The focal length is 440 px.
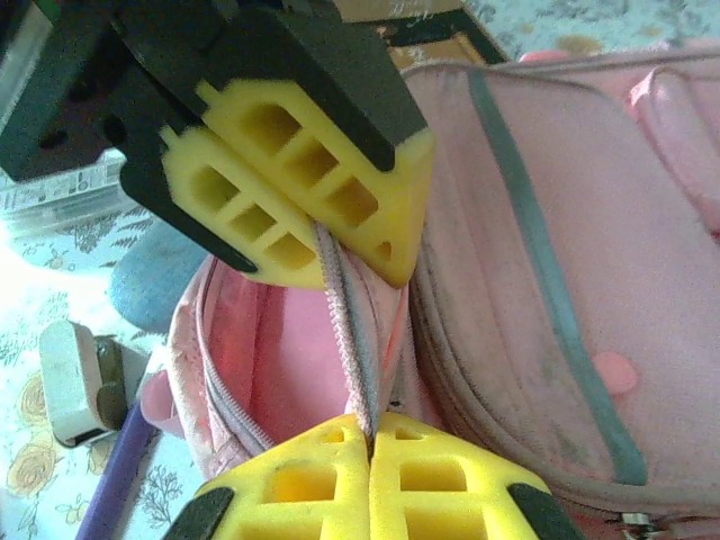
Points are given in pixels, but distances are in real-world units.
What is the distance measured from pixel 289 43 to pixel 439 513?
0.077 metres

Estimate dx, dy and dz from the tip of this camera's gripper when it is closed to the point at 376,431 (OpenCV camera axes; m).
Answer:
(0.001, -0.006, -0.012)

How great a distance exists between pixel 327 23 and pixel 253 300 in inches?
4.27

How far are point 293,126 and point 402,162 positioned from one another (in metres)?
0.024

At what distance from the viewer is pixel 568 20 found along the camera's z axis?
0.411 m

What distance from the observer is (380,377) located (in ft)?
0.304

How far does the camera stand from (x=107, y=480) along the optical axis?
0.226 m

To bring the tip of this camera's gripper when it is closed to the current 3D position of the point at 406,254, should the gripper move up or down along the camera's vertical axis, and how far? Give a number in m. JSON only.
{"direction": "up", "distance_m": 0.039}

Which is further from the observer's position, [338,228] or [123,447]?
[123,447]

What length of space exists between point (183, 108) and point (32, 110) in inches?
1.31

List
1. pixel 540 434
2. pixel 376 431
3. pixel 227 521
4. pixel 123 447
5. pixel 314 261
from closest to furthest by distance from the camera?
pixel 227 521
pixel 376 431
pixel 314 261
pixel 540 434
pixel 123 447

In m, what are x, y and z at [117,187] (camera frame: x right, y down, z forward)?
(-0.184, -0.061, 0.325)

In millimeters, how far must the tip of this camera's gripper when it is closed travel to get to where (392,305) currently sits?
32

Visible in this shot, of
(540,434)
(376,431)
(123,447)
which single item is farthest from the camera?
(123,447)

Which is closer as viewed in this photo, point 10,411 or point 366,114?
point 366,114

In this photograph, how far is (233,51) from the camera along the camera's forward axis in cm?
7.7

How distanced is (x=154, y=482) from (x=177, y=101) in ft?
0.716

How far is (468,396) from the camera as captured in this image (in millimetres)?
131

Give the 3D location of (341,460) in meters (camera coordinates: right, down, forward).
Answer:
(-0.004, 0.031, 0.071)

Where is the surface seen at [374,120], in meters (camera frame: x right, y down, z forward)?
(0.002, -0.029, 0.084)

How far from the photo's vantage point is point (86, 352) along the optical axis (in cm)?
23.9

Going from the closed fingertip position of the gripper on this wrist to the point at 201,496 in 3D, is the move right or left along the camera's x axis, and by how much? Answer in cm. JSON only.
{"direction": "left", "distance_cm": 2.4}

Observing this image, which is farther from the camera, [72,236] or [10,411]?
[72,236]

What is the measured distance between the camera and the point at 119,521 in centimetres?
22.3

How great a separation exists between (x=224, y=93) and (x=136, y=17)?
0.019 m

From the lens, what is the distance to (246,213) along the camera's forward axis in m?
0.102

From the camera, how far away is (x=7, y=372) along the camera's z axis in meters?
0.270
